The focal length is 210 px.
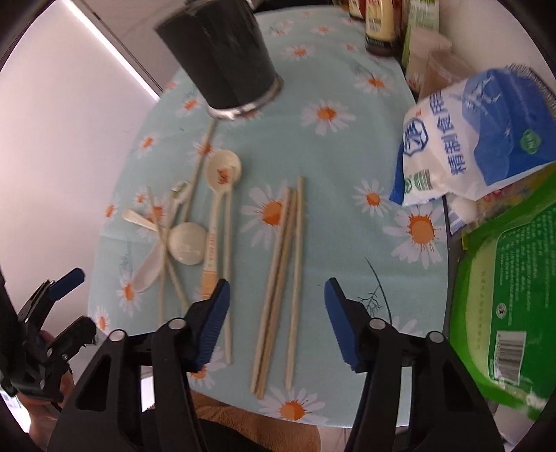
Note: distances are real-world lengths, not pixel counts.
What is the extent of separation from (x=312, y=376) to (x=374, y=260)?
11.1 cm

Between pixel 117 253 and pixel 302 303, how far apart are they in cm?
26.8

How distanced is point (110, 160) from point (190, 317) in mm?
1595

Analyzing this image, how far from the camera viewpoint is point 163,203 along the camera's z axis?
0.799 ft

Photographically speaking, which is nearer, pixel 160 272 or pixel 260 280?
pixel 260 280

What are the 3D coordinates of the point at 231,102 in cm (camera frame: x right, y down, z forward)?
(-6.2, -17.7, 25.2)

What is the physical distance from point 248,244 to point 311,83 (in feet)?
0.757

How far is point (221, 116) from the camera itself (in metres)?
0.261

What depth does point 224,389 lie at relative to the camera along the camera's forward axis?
0.161m

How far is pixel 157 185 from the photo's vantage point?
25.7 centimetres

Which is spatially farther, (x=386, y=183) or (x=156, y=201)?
(x=156, y=201)

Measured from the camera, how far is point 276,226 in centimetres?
19.4

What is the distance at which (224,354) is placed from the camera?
0.564ft

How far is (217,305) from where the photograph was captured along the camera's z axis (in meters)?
0.091

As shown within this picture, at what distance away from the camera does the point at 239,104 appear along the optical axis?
0.837ft

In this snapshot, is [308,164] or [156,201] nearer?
[308,164]

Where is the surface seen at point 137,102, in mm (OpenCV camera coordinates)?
(-1075, -993, 1168)
